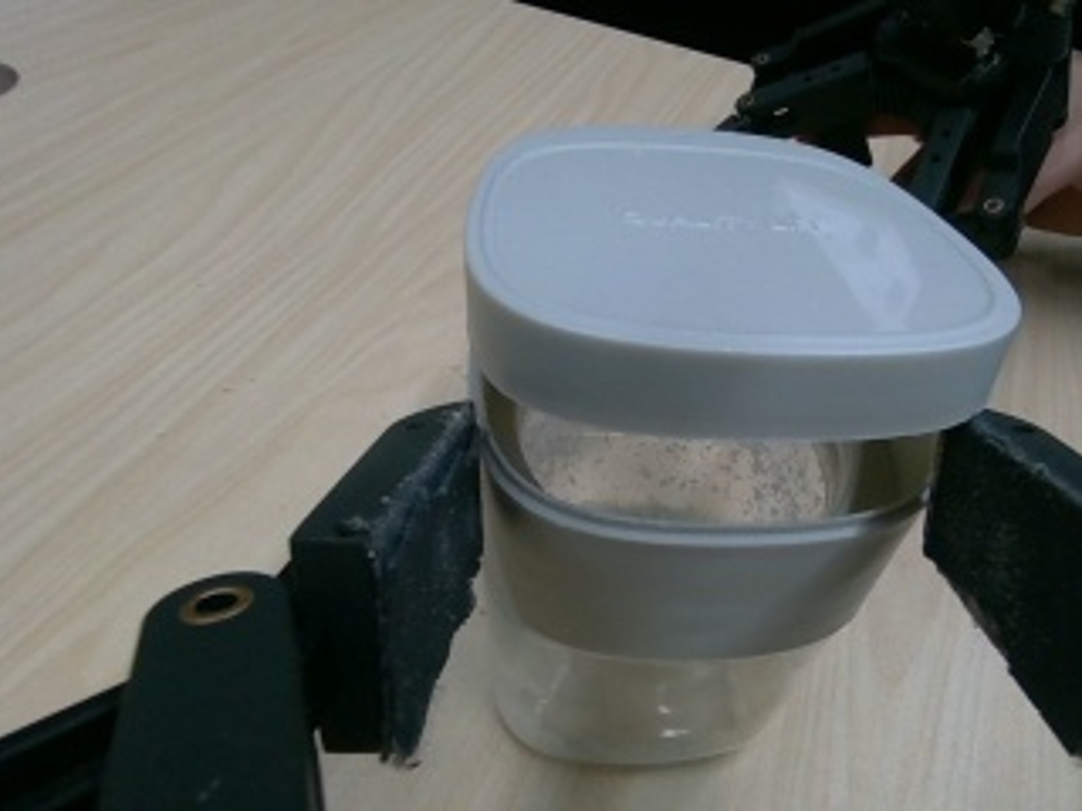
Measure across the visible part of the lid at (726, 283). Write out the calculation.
Actual span ≈ 6.4 cm
Edges: (466, 277), (1011, 291)
Apparent span = sqrt((1011 - 466)^2 + (291 - 277)^2) = 545 px
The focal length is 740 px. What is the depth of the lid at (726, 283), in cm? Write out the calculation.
Depth = focal length * actual span / apparent span = 740 * 6.4 / 545 = 8.7 cm
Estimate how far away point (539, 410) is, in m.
0.078
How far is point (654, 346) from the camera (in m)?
0.072
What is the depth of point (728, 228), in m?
0.092
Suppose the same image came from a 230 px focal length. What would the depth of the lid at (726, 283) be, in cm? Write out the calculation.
Depth = focal length * actual span / apparent span = 230 * 6.4 / 545 = 2.7 cm
